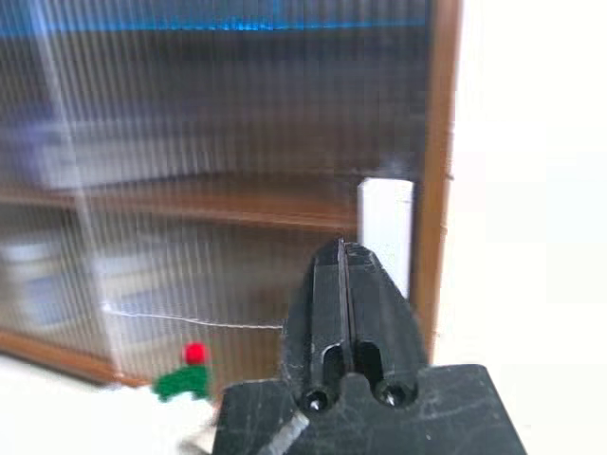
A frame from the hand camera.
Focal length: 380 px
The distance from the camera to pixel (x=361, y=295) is 7.9 cm.
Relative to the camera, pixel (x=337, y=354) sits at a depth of 6.9 cm.
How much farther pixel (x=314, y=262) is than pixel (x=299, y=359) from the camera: 2.2 cm.
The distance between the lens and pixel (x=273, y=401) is 5.6 cm.
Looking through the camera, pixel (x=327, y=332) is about 7.0 cm away.
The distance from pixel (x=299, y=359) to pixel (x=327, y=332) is 0.8 cm.
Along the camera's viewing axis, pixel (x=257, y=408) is 5.5 cm out.
